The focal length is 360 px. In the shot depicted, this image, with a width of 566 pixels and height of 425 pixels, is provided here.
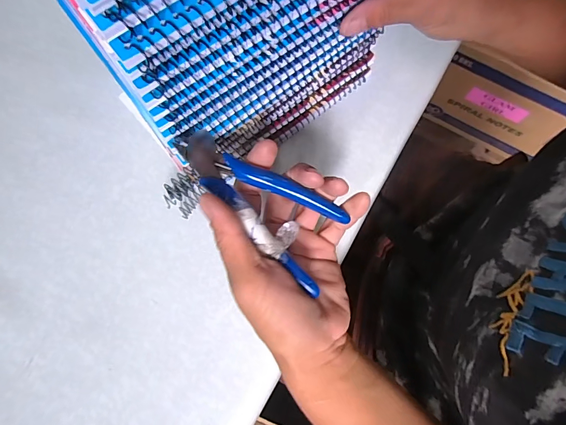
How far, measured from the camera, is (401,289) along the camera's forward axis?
0.394 m

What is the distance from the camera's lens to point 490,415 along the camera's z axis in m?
0.202

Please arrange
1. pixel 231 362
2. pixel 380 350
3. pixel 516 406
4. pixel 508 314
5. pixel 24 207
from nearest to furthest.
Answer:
pixel 516 406 → pixel 508 314 → pixel 231 362 → pixel 24 207 → pixel 380 350

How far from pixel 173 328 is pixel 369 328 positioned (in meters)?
0.212

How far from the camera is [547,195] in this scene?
230mm

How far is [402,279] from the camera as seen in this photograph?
1.302ft

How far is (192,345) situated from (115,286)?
0.273 feet

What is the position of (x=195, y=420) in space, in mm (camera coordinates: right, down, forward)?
(-68, 163, 284)

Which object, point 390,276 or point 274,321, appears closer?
point 274,321

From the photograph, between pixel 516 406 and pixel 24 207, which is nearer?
pixel 516 406

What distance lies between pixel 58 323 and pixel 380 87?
0.355 metres

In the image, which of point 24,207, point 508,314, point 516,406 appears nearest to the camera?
point 516,406

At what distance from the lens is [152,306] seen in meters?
0.304

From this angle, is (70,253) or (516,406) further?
(70,253)

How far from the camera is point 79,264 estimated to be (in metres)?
0.314

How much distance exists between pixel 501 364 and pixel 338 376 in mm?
90

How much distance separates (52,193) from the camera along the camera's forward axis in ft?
1.070

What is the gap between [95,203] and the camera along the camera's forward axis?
1.065 ft

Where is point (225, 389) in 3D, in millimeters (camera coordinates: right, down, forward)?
(-46, 142, 290)

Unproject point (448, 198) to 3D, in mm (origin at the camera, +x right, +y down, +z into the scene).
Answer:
(186, -15, 407)

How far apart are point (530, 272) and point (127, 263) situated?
0.297m

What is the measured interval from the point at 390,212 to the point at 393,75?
15.5 centimetres

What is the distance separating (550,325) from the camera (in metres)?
0.186
